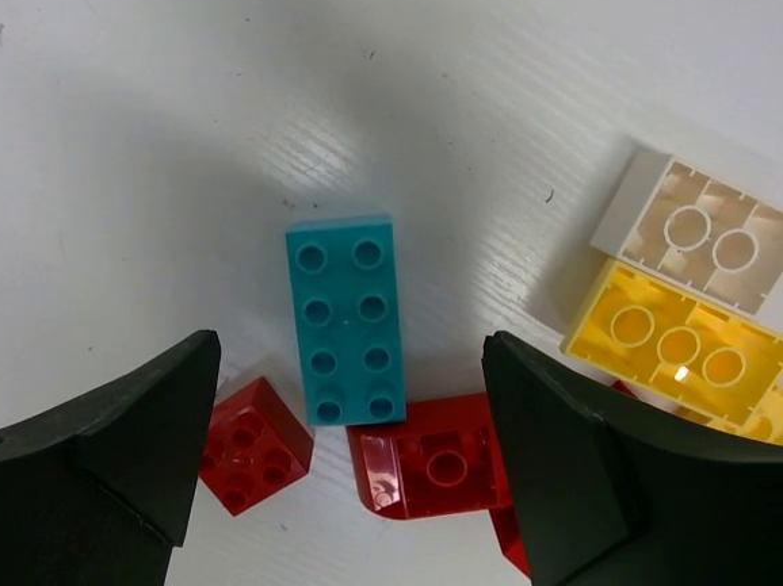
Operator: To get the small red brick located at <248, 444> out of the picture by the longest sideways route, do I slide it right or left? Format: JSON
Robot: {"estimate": "right"}
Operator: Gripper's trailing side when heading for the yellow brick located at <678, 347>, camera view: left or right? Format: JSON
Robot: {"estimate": "left"}
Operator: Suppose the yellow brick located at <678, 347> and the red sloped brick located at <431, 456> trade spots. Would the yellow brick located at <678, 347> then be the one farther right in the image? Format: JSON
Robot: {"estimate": "no"}
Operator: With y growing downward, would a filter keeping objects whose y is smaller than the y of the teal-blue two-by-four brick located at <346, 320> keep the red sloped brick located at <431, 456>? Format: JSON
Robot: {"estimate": "no"}
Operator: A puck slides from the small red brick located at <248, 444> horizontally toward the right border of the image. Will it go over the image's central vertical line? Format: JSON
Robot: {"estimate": "yes"}
